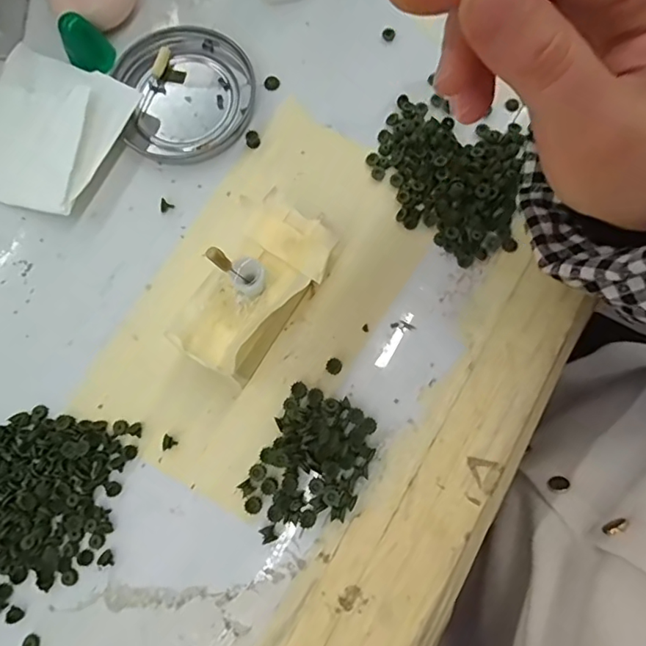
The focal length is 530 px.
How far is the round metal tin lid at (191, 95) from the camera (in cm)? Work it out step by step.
Edge pixels: (111, 75), (254, 75)
Physical span ≈ 7.9 cm
Apparent span = 254 - 111 = 143 px
Distance = focal length · physical span / apparent span = 530 · 7.9 / 143 = 29.3 cm
